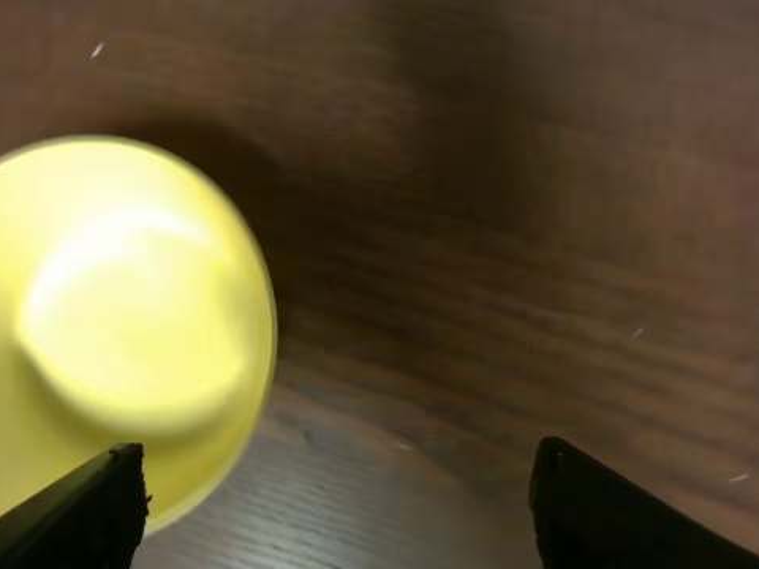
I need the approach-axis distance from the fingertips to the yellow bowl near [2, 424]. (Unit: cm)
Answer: 6.2 cm
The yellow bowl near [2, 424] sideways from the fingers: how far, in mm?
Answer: Left: 109 mm
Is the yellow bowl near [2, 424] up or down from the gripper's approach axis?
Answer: Down
